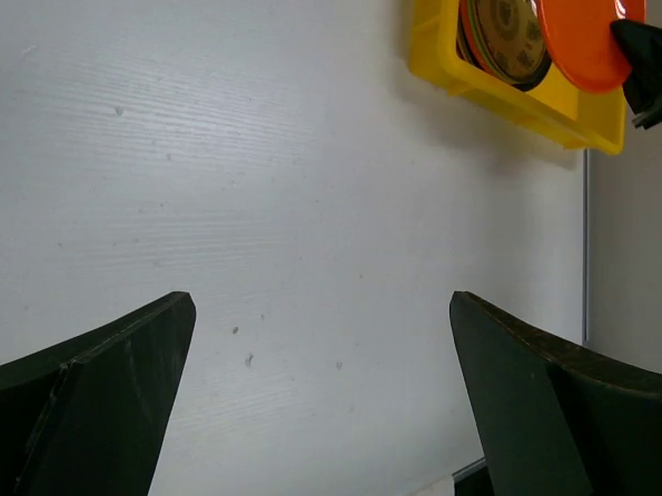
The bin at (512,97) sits 440 mm from the camera.
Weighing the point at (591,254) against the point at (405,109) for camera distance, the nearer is the point at (405,109).
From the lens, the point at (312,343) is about 379 mm away.
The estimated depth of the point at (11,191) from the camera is 256 mm.
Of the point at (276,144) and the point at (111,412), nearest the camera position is the point at (111,412).
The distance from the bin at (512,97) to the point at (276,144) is 254 mm.
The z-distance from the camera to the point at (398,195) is 435 mm.
